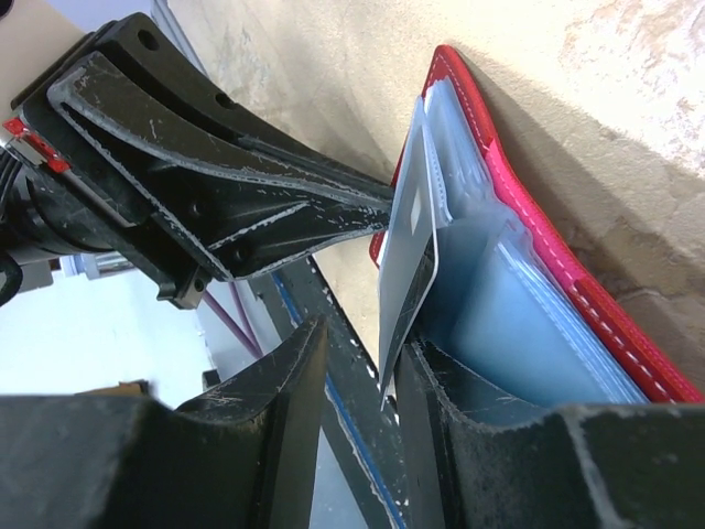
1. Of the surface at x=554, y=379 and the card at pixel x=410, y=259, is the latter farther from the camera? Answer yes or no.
Yes
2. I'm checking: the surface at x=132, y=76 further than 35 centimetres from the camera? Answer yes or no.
No
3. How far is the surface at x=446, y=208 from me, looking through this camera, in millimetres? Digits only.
114
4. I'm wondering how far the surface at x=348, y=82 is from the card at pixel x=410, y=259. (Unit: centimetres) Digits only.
11.0
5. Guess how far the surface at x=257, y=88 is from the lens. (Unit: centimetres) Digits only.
30.7
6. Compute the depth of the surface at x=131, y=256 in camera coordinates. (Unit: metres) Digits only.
0.172
